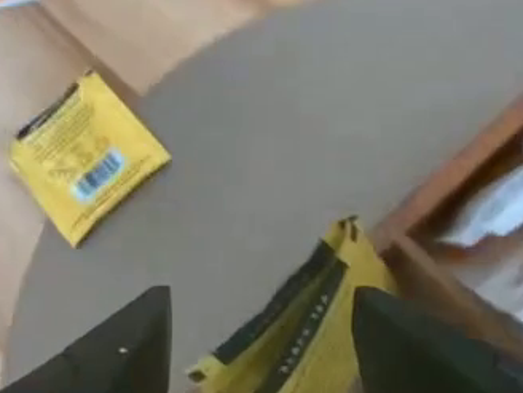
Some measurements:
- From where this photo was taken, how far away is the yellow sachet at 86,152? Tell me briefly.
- Relative to the camera, the yellow sachet at 86,152 sits at a depth of 25.9 cm.
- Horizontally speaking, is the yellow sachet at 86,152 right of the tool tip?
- no
